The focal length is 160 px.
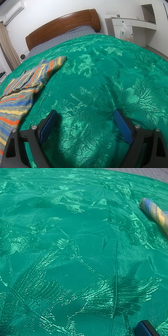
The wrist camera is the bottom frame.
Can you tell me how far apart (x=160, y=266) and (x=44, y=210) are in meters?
0.160

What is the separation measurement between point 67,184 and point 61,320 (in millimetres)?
340

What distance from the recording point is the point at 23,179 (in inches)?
15.27

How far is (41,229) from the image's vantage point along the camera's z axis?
17.1cm

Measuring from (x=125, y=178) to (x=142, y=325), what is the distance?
669 mm

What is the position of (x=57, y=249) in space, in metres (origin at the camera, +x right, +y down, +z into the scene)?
(-0.023, -0.002, 0.143)

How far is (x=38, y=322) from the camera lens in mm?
84

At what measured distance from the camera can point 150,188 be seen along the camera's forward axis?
0.533 metres

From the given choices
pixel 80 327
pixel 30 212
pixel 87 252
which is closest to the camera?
pixel 80 327

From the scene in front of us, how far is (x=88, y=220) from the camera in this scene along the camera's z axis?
0.668 ft

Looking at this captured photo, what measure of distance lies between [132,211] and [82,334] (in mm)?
221

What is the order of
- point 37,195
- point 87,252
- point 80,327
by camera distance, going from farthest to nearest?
1. point 37,195
2. point 87,252
3. point 80,327

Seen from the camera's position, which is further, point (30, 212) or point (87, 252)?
point (30, 212)

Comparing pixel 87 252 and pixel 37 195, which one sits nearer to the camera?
pixel 87 252

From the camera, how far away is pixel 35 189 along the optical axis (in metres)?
0.303

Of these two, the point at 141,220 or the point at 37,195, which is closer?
the point at 141,220

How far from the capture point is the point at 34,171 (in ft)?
1.694

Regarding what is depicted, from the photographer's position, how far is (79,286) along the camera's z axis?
0.110m

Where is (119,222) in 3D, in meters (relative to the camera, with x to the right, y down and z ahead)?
(0.046, -0.039, 0.211)

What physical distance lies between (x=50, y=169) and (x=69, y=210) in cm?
49.4

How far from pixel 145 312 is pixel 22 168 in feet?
2.440

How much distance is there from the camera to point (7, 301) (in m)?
0.092

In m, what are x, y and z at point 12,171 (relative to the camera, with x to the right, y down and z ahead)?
(-0.247, -0.302, 0.509)
